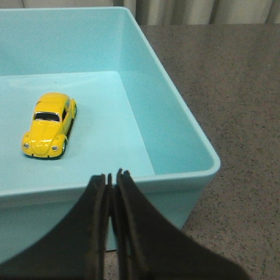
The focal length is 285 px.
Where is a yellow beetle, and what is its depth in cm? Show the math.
Position in the image: (49, 125)
Endpoints: (32, 120), (69, 132)
Size in the image = √((69 − 32)² + (132 − 120)²) = 39 px
Physical size ≈ 4.5 cm
Depth = focal length × physical size ÷ size in the image = 285 × 4.5 ÷ 39 = 32.9 cm
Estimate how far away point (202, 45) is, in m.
0.58
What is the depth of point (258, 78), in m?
0.48
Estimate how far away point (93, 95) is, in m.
0.42
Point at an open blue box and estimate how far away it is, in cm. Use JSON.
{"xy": [179, 175], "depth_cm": 18.2}
